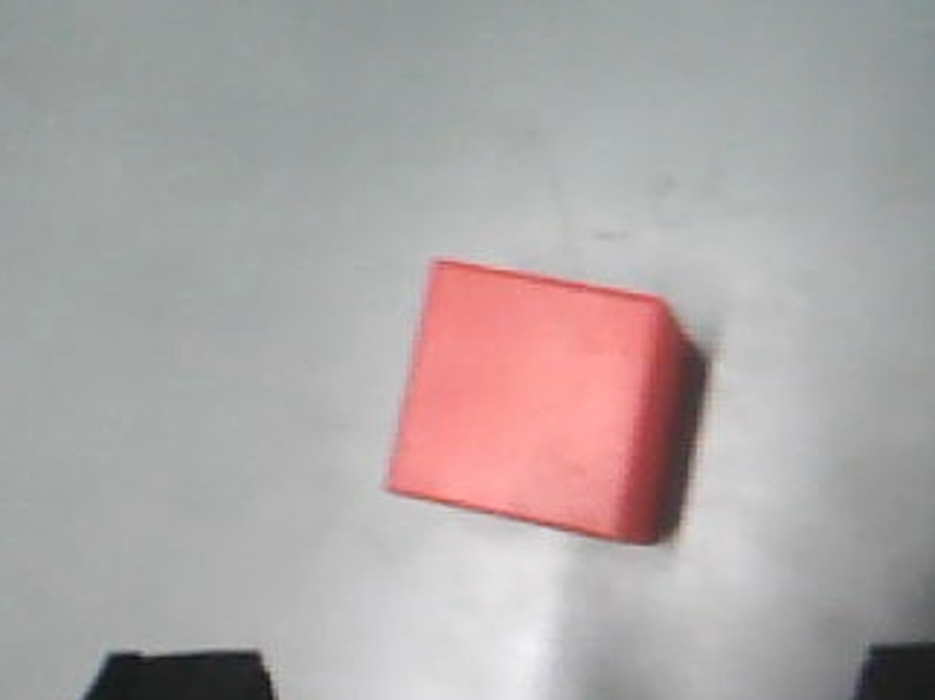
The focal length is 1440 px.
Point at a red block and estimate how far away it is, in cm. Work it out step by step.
Position in the image: (544, 396)
Opposite edges: (522, 517), (571, 284)
Apparent span = sqrt((571 - 522)^2 + (517 - 284)^2) = 238 px
Real span: about 3.3 cm
Distance from the camera = focal length * real span / apparent span = 1440 * 3.3 / 238 = 20.0 cm
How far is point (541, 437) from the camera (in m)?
0.20
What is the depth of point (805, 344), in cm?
23.1
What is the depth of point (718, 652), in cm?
22.7
